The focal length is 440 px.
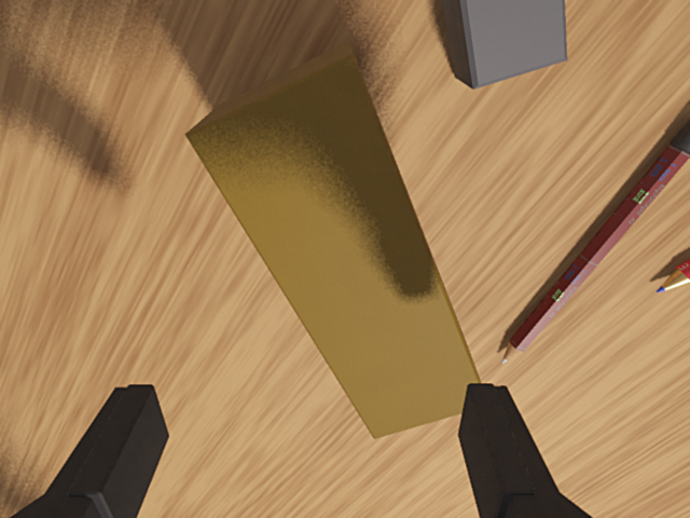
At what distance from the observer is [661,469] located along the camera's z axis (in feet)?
0.974

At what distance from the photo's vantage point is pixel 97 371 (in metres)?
0.245

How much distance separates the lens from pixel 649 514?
324mm

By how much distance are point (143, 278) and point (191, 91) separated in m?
0.095

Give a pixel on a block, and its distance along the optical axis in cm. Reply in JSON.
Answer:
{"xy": [342, 237], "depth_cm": 15.1}

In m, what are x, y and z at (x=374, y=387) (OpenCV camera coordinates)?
(0.013, 0.055, 0.188)

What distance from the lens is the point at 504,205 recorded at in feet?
0.647

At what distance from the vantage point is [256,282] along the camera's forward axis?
0.710 feet

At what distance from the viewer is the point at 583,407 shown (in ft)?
0.868

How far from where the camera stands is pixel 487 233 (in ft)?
0.670

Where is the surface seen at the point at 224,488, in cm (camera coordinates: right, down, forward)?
(-8.3, 15.8, 30.1)

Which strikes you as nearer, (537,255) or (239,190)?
(239,190)

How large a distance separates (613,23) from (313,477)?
29.6 centimetres

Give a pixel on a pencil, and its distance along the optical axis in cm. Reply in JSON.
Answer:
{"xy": [604, 241], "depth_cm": 19.7}

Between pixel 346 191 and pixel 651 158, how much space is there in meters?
0.139

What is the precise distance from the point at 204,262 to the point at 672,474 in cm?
33.7

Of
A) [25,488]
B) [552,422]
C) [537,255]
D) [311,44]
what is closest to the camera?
[311,44]

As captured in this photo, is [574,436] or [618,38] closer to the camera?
[618,38]

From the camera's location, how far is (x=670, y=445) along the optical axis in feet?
0.931
